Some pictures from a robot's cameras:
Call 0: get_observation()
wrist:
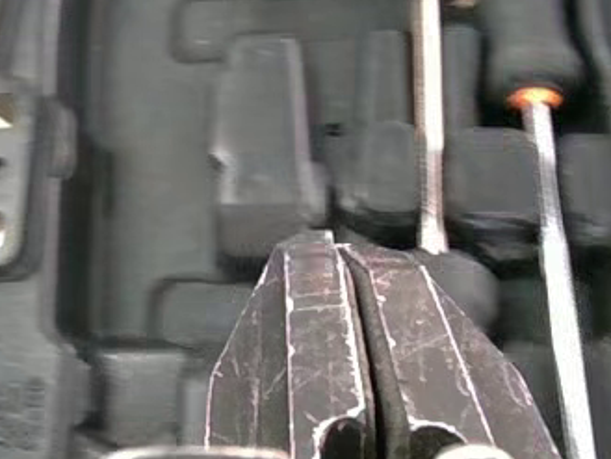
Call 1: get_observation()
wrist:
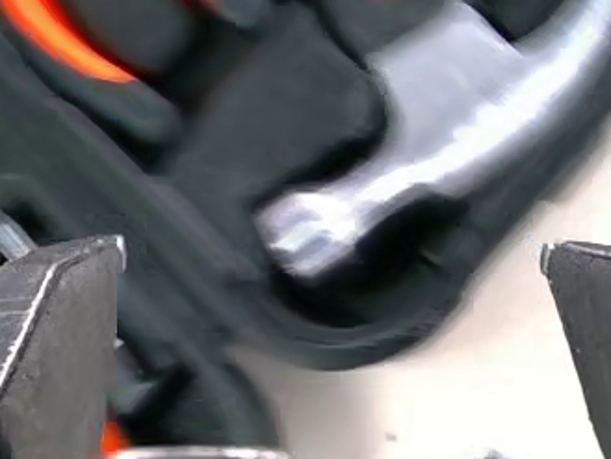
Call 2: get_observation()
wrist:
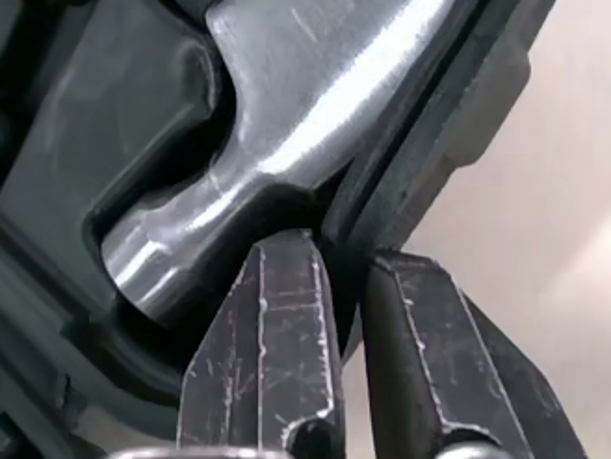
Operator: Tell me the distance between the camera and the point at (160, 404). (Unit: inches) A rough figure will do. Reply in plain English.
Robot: Approximately 4 inches.
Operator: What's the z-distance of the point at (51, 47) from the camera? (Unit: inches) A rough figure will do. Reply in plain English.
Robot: Maybe 5 inches.
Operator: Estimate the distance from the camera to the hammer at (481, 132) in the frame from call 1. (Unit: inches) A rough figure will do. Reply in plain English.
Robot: Roughly 6 inches from the viewpoint.
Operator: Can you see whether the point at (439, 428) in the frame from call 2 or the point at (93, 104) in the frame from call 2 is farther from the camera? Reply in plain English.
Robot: I think the point at (93, 104) in the frame from call 2.
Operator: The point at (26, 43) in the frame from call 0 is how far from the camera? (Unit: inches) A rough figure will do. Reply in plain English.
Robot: 6 inches from the camera.
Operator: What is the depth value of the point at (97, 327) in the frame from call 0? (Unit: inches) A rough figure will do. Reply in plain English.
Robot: The point at (97, 327) in the frame from call 0 sits about 6 inches away.
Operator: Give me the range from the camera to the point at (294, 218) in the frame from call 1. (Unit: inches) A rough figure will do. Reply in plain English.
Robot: 6 inches or so.
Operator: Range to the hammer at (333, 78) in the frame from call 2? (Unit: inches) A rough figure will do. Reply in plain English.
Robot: Looks like 4 inches.
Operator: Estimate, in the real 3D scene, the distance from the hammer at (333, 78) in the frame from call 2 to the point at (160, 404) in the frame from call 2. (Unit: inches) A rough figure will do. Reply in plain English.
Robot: approx 2 inches
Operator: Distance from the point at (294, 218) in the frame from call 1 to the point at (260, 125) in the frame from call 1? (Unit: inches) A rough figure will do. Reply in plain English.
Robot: Around 1 inch.
